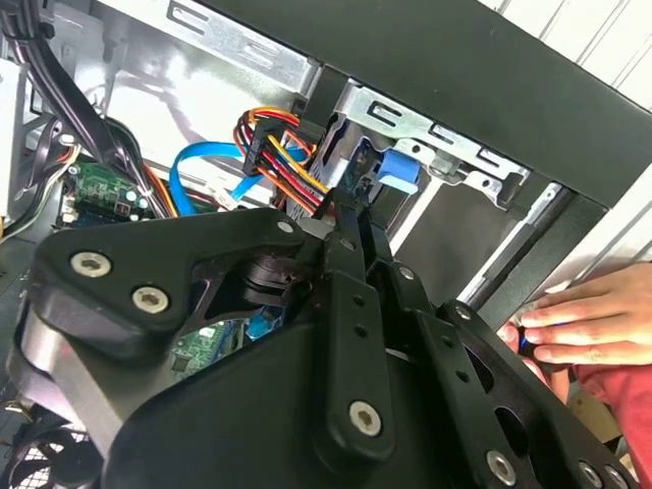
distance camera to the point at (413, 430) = 73 mm
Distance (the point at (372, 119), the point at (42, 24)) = 131 mm
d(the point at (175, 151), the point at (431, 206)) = 198 mm
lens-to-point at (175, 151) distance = 313 mm
